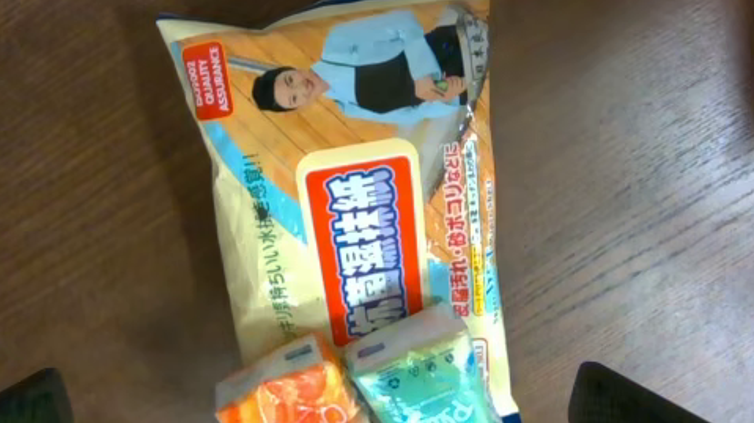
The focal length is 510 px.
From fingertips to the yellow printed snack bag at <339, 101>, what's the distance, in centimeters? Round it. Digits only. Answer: 13
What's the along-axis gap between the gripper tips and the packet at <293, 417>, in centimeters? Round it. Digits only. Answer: 8
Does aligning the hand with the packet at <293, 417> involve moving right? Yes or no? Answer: no
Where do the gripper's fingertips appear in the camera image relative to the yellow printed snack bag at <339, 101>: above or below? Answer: below
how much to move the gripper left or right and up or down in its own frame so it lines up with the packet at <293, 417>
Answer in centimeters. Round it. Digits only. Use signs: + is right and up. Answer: -1, -10
